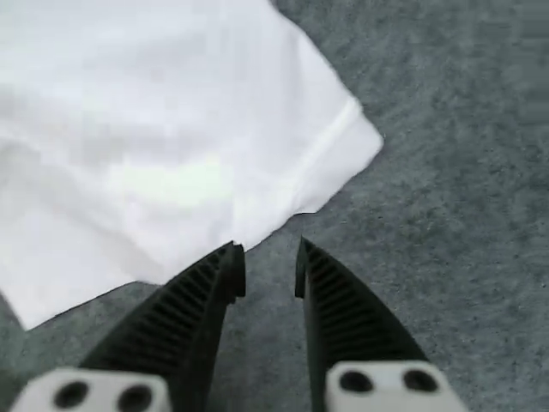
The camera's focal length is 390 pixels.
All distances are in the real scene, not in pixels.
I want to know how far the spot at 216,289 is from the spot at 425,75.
5.9 in.
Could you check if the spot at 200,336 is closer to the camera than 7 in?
Yes.
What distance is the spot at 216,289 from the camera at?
4.3 in.
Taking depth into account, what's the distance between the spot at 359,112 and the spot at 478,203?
3.5 in.
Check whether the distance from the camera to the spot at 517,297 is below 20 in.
Yes.
